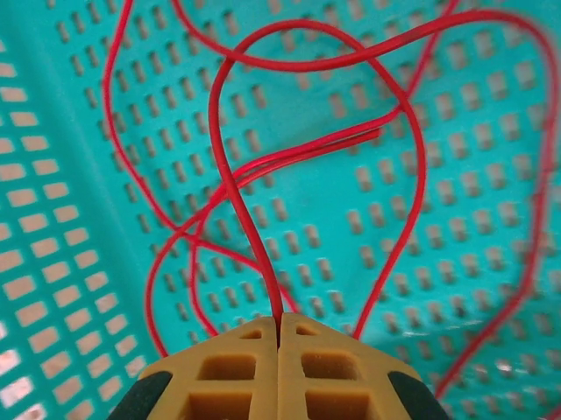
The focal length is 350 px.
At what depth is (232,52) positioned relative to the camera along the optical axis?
135mm

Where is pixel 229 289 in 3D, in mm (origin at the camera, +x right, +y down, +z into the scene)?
(-22, 37, 157)

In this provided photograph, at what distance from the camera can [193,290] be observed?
160 mm

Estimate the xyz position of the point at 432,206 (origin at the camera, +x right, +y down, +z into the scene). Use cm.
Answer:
(5.9, 0.0, 13.2)

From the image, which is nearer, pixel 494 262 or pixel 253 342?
pixel 253 342

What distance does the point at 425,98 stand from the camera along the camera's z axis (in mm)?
126

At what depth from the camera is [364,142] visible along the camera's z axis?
0.133m

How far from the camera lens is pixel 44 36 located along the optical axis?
0.498ft

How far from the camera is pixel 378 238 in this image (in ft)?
0.456

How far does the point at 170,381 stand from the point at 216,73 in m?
0.117

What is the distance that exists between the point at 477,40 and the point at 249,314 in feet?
0.460

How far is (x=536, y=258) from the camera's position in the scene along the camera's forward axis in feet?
0.420

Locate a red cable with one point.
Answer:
[229,176]

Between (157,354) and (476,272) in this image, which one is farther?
(157,354)

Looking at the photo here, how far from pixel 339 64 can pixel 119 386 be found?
0.519ft

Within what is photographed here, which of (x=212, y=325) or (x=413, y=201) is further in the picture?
(x=212, y=325)

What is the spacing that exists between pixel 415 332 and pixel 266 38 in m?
0.133

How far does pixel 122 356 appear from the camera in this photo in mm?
149
